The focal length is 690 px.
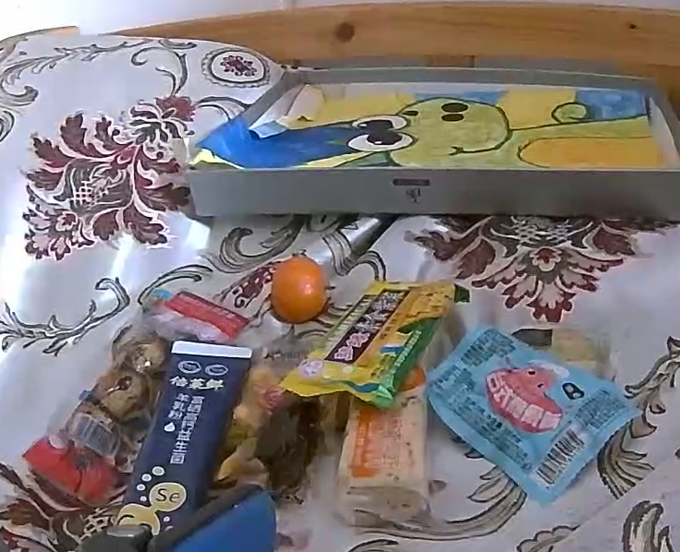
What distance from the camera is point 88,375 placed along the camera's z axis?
393 millimetres

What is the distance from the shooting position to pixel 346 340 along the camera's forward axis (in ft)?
1.100

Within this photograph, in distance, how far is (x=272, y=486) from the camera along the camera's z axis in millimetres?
290

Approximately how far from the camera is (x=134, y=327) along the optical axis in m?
0.402

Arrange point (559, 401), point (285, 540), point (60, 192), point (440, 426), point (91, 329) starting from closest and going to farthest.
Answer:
point (285, 540), point (559, 401), point (440, 426), point (91, 329), point (60, 192)

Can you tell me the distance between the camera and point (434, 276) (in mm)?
411

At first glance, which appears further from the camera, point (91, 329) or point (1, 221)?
point (1, 221)

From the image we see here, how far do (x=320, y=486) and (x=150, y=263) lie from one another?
0.252 meters

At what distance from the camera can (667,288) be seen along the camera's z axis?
34.2 centimetres

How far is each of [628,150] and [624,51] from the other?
142mm

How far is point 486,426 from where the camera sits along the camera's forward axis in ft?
0.985

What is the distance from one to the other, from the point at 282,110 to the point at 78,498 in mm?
422

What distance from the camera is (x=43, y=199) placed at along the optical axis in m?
0.493

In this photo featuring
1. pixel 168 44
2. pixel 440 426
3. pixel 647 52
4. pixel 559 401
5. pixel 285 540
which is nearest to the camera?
pixel 285 540

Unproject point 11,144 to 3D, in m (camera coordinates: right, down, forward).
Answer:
(-0.272, -0.107, 0.511)

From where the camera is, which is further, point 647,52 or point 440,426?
point 647,52

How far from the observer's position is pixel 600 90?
1.975ft

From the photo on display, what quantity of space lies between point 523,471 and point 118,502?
19.0 centimetres

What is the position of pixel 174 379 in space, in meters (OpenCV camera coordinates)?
(-0.086, 0.051, 0.346)

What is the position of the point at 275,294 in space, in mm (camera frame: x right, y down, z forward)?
(-36, 10, 387)

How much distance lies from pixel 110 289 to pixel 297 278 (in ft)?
0.475

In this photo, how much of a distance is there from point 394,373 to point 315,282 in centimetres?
9.6

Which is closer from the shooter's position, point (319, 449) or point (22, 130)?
point (319, 449)
